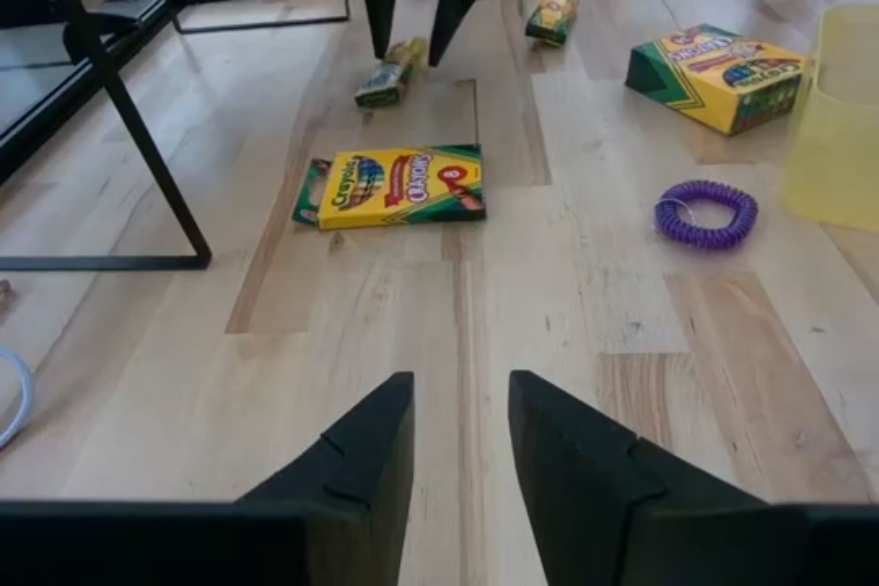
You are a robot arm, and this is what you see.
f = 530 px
(1) Need to align with the yellow-and-green Crayola crayon box located at (x=723, y=75): what's my horizontal and vertical correction (centimeters)?
Solution: Depth aside, aligning with the yellow-and-green Crayola crayon box located at (x=723, y=75) needs a move of 18.6 centimetres right and 7.5 centimetres up.
(2) Left or right of the claw is the pale yellow bin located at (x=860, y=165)?
Solution: In this image, the pale yellow bin sits on the gripper's right.
(3) how far is the pale yellow bin off the gripper line vertically in the hand cam
I need it in centimeters.
Solution: The TCP, moving up or down in the tool frame to center on the pale yellow bin, needs to go 3.0 centimetres up.
(4) Along the direction of approach, how far does the yellow-and-green Crayola crayon box located at (x=723, y=75) lie ahead of the tips (centimeters)?
Solution: Along the gripper's pointing direction, the yellow-and-green Crayola crayon box located at (x=723, y=75) lies ahead of the fingertips by 27.0 centimetres.
